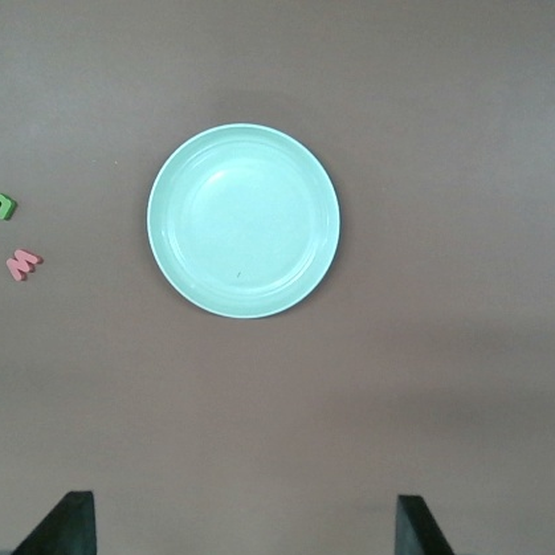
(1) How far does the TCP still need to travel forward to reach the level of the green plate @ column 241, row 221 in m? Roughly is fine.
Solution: 0.40 meters.
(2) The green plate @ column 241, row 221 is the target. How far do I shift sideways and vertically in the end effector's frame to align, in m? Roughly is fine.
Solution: Left 0.03 meters, up 0.12 meters.
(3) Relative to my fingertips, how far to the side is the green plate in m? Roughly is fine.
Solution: Left 0.03 meters.
